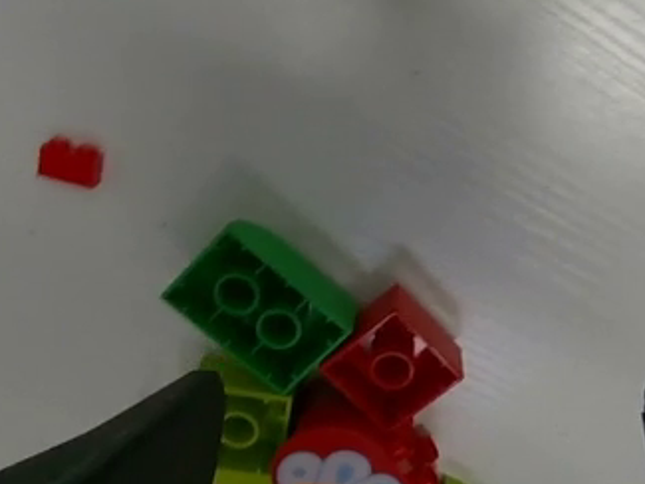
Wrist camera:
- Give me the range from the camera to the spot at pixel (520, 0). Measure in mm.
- About 214 mm from the camera.
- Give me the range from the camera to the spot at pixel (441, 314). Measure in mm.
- About 250 mm from the camera.
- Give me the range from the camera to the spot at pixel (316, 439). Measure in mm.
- About 237 mm from the camera.
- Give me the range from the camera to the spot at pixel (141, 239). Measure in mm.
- About 253 mm from the camera.
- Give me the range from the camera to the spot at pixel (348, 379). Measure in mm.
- About 239 mm from the camera.
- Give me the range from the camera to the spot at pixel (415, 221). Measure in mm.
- About 240 mm from the camera.
